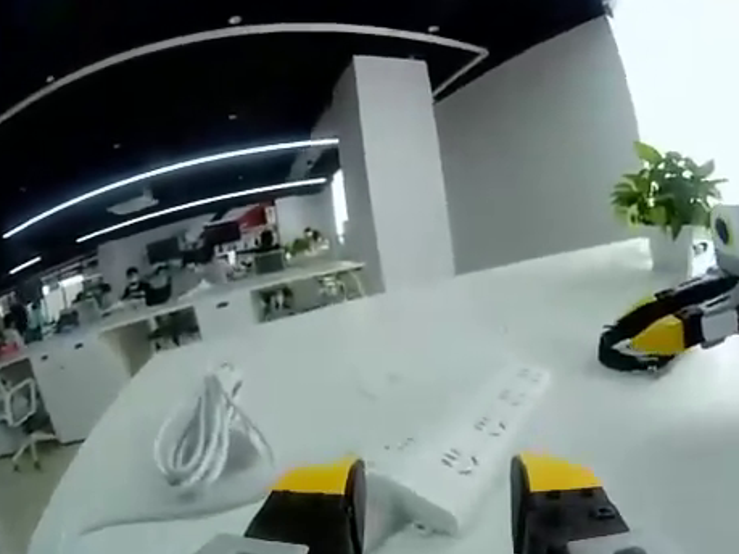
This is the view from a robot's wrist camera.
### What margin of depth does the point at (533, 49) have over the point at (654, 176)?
1.55 meters.

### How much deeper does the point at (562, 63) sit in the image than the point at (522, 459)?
1.89 meters.

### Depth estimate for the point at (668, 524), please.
0.10 meters.

